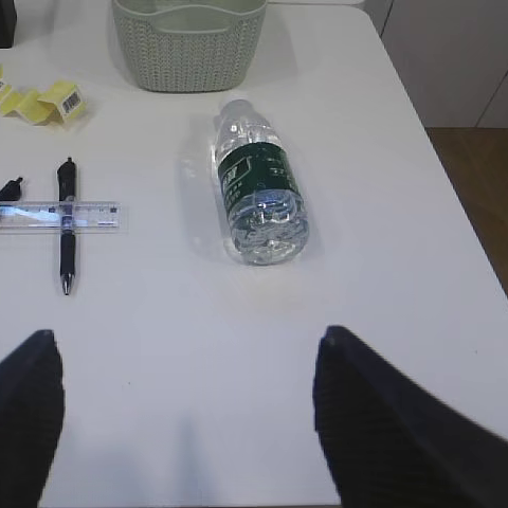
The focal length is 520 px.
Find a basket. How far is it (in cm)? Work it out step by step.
Pixel: (189, 52)
Endpoints: (121, 46), (256, 46)
Apparent size = 256 - 121 = 135 px
Real size: about 13.5 cm
Depth = focal length * real size / apparent size = 520 * 13.5 / 135 = 52.0 cm
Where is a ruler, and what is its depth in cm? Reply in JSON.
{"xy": [15, 218], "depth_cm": 43.0}
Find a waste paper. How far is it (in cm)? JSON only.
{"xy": [32, 97], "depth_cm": 52.0}
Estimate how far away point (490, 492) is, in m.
0.061
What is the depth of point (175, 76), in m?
0.532
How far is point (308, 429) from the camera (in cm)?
33.6
